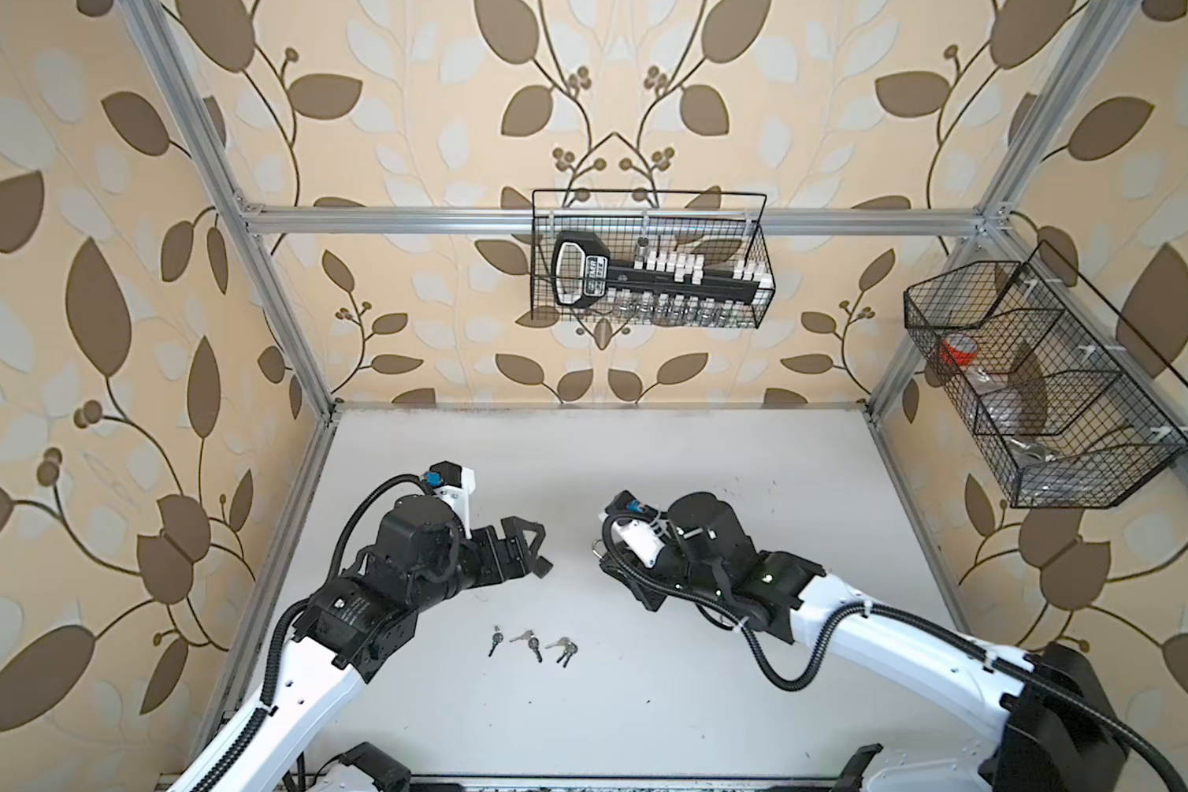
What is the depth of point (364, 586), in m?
0.554
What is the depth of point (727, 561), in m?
0.608
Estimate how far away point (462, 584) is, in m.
0.620
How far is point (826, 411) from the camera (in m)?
1.213
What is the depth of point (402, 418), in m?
1.230
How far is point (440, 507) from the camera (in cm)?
55.7
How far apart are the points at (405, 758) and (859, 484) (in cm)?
92.1
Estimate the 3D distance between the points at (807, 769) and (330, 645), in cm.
67.3
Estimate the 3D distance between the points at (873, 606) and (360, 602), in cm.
45.2
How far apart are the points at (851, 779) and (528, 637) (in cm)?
46.4
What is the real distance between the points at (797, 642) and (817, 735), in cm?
38.9
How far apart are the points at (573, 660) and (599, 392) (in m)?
0.579
